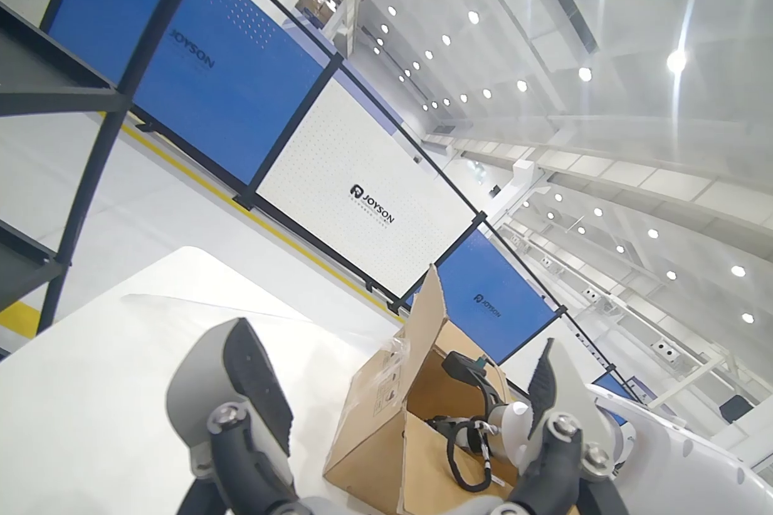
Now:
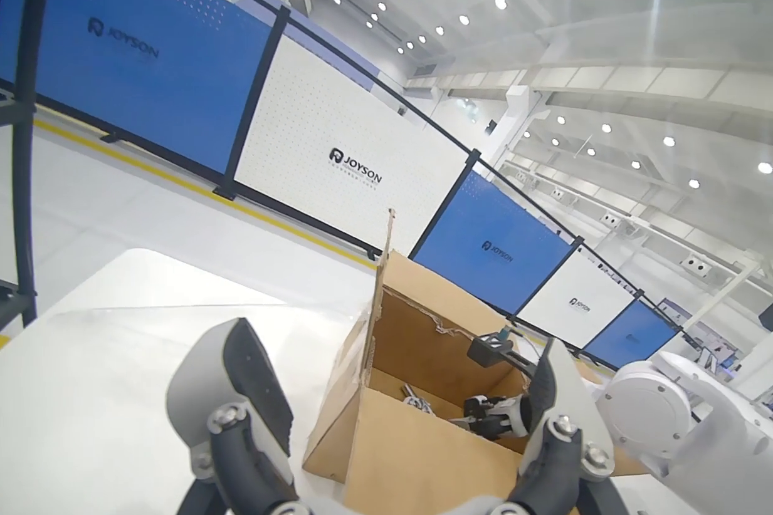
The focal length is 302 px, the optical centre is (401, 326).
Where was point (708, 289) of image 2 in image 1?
[674, 374]
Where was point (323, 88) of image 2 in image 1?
[357, 131]
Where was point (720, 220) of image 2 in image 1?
[692, 311]
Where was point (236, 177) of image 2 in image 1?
[258, 191]
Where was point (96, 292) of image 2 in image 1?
[159, 281]
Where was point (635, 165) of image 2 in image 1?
[619, 249]
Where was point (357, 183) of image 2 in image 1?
[370, 220]
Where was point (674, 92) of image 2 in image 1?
[664, 190]
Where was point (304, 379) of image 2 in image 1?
[325, 395]
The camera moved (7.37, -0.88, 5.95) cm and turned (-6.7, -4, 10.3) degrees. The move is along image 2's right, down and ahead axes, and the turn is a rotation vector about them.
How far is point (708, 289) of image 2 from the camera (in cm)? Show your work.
In image 1: (674, 374)
Lens distortion: too large to triangulate
Estimated depth ≈ 647.2 cm
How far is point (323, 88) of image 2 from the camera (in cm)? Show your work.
In image 1: (357, 131)
Lens distortion: too large to triangulate
Estimated depth ≈ 184.2 cm
